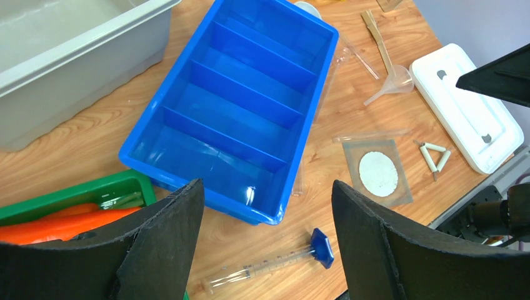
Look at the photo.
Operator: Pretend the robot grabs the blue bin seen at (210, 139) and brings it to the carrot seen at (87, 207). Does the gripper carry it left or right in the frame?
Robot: left
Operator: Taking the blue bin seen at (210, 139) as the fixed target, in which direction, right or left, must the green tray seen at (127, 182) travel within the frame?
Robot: right
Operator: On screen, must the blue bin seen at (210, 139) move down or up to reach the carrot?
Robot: down
